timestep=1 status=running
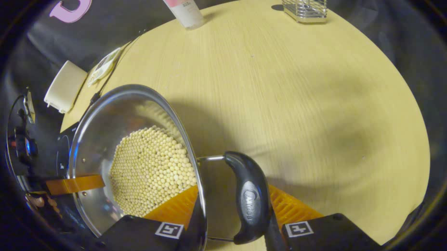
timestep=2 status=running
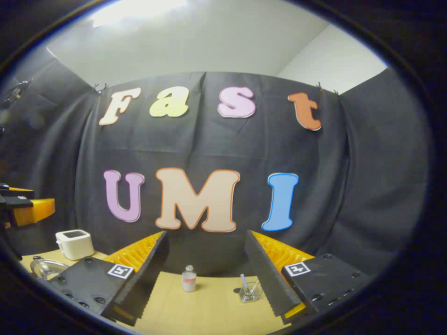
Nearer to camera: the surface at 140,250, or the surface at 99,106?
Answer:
The surface at 140,250.
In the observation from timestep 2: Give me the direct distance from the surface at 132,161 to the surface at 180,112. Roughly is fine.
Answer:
37 cm.
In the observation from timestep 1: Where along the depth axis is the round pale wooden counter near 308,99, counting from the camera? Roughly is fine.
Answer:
17 cm.
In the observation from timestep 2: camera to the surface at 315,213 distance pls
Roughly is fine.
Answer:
59 cm.
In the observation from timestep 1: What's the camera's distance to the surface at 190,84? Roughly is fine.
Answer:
24 cm.
